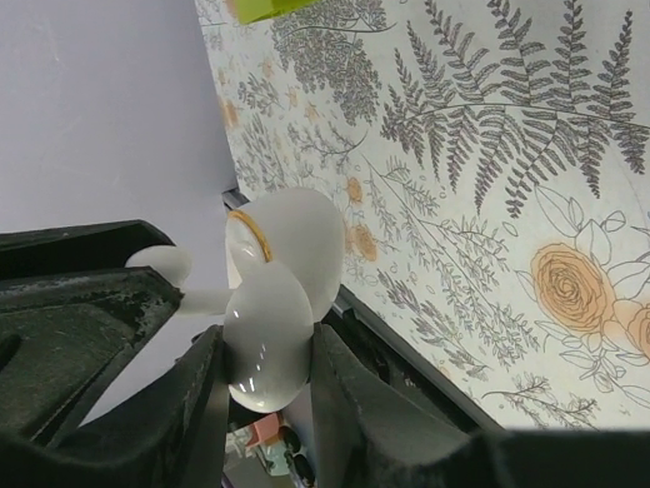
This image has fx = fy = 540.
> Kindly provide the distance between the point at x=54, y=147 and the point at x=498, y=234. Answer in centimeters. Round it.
~56 centimeters
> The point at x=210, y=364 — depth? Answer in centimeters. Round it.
The camera is 11 centimeters from the point at x=210, y=364.
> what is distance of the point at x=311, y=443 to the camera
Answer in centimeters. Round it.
Looks like 81 centimeters.
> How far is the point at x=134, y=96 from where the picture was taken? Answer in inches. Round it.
25 inches, roughly.
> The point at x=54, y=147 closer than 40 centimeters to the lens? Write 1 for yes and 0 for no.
0
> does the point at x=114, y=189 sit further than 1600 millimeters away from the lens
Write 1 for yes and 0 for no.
0
